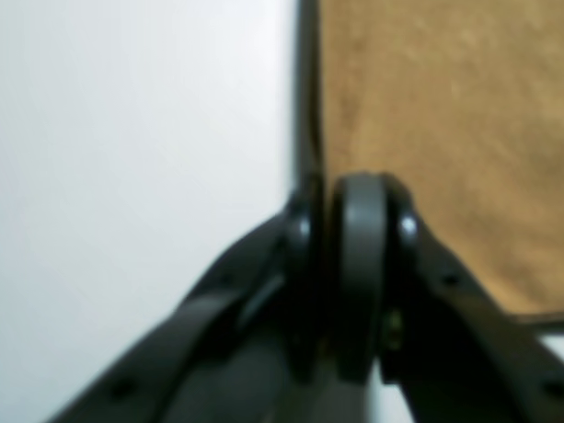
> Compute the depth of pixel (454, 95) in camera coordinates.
11.3 cm
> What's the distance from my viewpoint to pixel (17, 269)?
10.8 cm
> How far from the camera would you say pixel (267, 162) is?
11.1 cm
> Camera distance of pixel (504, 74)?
11.4 cm
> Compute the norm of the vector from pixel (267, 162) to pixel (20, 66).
5.5 cm
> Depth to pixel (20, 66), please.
11.3 cm
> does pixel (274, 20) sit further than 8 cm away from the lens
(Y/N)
Y
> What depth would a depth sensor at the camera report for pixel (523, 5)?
11.7 cm
